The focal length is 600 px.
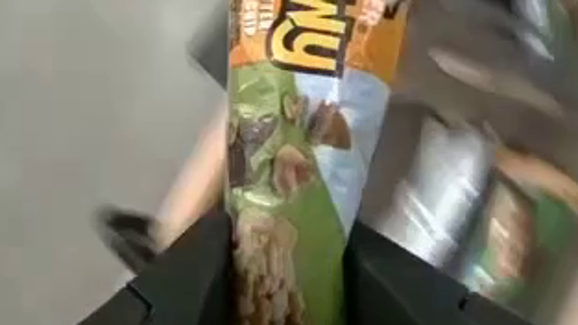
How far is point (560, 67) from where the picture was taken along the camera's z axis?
34.5cm

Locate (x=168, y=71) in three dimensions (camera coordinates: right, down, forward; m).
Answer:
(-0.264, -0.200, 1.282)

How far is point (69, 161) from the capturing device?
126.6cm

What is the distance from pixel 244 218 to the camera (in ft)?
0.33

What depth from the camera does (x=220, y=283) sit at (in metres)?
0.08

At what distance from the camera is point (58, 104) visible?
1.29 metres

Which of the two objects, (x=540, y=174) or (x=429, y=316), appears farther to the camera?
(x=540, y=174)

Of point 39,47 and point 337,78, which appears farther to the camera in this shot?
point 39,47

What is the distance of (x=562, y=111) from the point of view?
1.122ft

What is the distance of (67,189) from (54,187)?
30 mm

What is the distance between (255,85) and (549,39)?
11.02 inches

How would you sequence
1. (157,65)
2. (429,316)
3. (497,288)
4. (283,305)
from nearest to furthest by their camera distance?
1. (429,316)
2. (283,305)
3. (497,288)
4. (157,65)

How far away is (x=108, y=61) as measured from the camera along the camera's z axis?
1308mm

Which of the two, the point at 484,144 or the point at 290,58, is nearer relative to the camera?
the point at 290,58

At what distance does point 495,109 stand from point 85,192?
1070 millimetres

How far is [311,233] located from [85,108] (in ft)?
4.21

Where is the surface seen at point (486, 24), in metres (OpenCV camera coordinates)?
(0.111, -0.078, 0.348)

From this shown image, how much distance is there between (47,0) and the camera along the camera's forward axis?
1.36 m

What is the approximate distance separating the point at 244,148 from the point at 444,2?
0.944ft

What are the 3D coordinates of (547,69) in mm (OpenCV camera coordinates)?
(143, -52, 345)

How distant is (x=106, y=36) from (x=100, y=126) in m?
0.21

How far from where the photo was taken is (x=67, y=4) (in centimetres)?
134.8

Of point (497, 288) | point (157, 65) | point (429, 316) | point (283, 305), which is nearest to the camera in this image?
point (429, 316)
